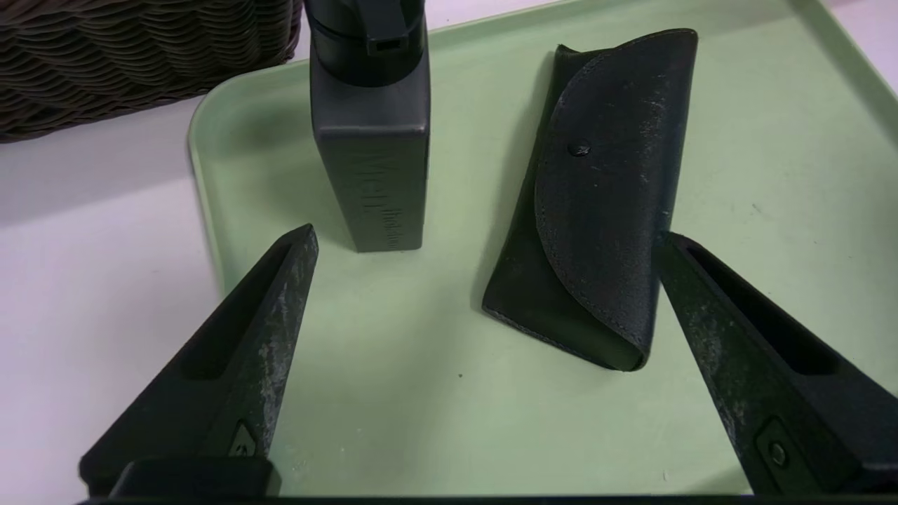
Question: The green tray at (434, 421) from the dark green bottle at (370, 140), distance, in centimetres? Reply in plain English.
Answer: The distance from the green tray at (434, 421) to the dark green bottle at (370, 140) is 12.7 cm.

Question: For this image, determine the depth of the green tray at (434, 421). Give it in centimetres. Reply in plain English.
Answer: In this image, the depth of the green tray at (434, 421) is roughly 19.7 cm.

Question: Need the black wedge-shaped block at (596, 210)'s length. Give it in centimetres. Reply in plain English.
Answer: Taking its longest dimension, the black wedge-shaped block at (596, 210) measures about 15.2 cm.

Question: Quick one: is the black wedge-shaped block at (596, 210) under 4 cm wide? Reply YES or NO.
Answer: NO

